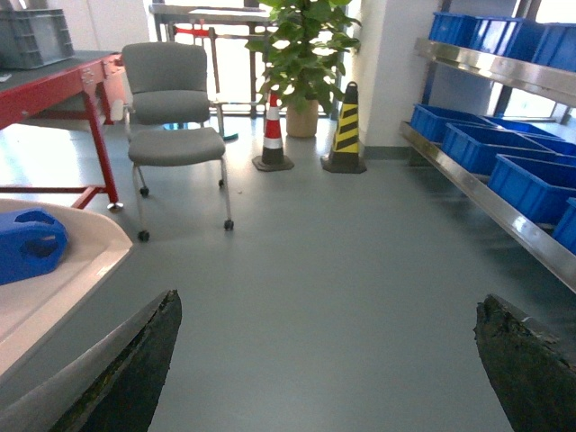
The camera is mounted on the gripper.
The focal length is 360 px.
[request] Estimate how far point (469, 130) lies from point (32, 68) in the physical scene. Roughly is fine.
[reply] 2.3 meters
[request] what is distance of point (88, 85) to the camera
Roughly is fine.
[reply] 1.8 meters
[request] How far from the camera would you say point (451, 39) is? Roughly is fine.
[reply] 2.1 meters
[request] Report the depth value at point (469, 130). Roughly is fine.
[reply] 2.2 meters
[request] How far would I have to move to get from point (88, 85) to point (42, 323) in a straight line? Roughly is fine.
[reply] 2.0 meters
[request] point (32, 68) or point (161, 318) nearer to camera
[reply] point (161, 318)
